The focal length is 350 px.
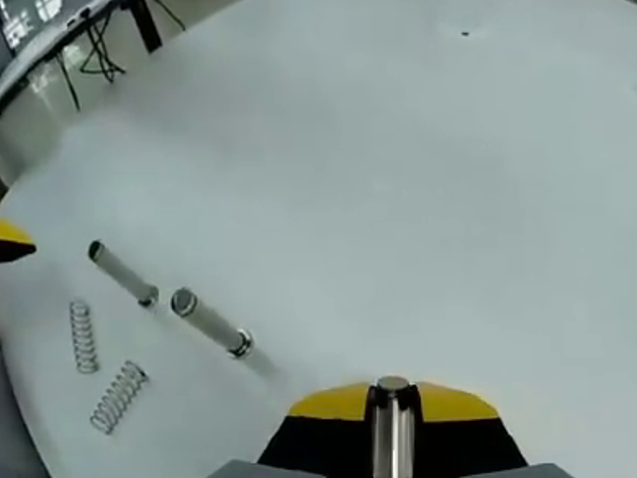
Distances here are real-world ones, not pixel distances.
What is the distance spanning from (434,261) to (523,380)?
0.081 meters

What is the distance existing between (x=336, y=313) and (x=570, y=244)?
5.70 inches

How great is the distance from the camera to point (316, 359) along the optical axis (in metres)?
0.167

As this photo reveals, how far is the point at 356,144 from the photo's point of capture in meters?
0.249

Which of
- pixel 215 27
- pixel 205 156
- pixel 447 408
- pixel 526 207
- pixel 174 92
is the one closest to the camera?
pixel 447 408

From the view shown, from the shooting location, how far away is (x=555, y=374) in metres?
0.132

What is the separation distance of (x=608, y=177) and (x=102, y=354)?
382mm

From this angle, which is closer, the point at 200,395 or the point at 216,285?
the point at 200,395

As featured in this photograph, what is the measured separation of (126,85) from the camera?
45.0 centimetres

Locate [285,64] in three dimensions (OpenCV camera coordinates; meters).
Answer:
(-0.043, -0.192, 0.351)

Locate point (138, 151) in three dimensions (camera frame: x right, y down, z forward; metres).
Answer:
(-0.190, -0.087, 0.317)

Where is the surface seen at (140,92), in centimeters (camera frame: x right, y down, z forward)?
(-26.2, -20.0, 41.4)

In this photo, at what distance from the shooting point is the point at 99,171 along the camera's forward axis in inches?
12.58

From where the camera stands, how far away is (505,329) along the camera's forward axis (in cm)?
15.2

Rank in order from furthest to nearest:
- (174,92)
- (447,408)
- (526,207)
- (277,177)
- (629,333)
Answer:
1. (174,92)
2. (277,177)
3. (526,207)
4. (629,333)
5. (447,408)

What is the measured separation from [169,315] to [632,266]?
0.291m

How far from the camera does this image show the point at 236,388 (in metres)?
0.166

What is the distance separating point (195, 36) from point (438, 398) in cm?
62.9

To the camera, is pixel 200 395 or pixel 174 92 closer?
pixel 200 395

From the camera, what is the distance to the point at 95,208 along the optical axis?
0.282 m

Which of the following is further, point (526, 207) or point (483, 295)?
point (526, 207)

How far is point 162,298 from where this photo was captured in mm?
208

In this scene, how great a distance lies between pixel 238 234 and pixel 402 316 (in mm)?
117
